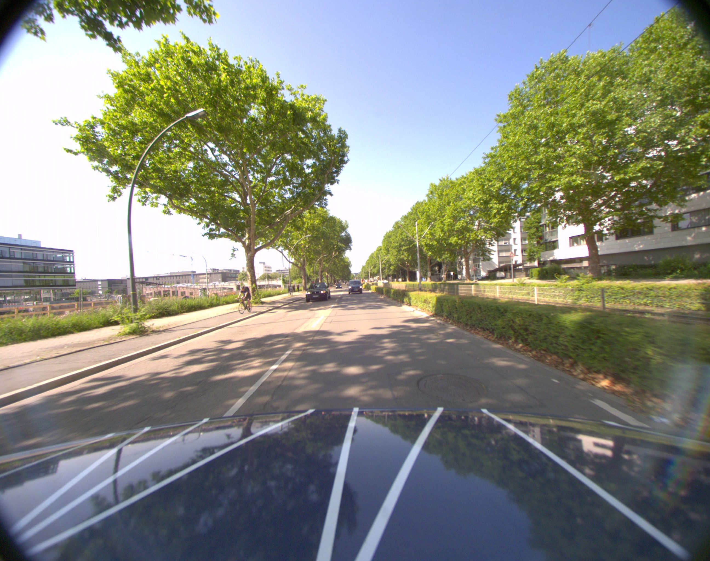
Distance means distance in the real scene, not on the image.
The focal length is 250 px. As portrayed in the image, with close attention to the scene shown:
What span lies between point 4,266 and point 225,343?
106644 mm

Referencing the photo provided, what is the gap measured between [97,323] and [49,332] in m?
1.83

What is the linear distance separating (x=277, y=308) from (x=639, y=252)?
41325 millimetres

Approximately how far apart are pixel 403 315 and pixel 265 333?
19.2 feet

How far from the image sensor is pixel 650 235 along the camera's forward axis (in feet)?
91.8

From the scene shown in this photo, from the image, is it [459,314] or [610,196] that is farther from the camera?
[610,196]

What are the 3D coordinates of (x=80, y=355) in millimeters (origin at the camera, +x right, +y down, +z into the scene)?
(-7771, 2039, 7015)

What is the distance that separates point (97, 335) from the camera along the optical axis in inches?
388

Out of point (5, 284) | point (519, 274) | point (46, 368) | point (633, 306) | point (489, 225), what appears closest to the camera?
point (46, 368)

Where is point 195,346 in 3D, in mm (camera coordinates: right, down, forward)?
(-5154, 2015, 7999)

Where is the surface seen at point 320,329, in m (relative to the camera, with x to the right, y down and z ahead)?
(-1.28, 1.67, 8.94)

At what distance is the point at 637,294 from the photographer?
8.93 metres

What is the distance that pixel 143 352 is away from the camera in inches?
284

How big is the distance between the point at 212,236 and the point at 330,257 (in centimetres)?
5688

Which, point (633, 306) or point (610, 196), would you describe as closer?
point (633, 306)

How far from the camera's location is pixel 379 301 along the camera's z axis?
19.2m

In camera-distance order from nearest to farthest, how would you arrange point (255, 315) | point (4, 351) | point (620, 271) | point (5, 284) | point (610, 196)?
point (4, 351) → point (255, 315) → point (610, 196) → point (620, 271) → point (5, 284)

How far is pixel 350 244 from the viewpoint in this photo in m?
67.4

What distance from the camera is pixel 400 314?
11.6 m

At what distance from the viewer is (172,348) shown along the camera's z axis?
308 inches

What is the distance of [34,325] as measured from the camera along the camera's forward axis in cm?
928

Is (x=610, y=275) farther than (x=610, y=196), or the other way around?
(x=610, y=275)

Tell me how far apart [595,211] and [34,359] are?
1242 inches
